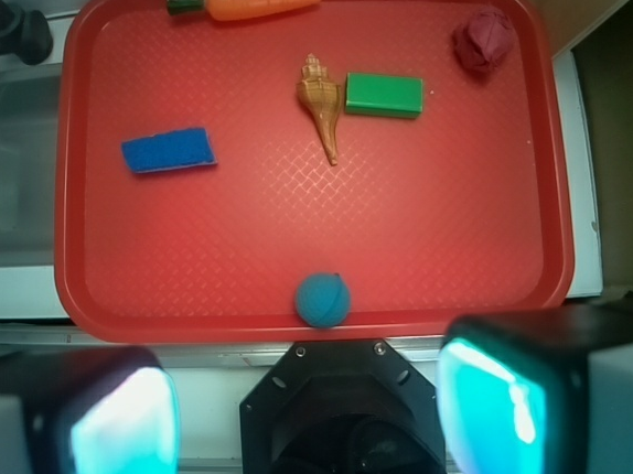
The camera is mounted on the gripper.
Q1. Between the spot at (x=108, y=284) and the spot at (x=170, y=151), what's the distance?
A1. 11.6cm

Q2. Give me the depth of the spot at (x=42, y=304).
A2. 27.9cm

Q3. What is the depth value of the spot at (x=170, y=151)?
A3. 26.9cm

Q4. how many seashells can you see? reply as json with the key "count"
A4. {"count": 1}

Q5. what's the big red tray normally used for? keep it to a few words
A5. carrying food and drinks

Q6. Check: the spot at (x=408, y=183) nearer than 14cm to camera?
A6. no

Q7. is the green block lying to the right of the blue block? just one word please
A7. yes

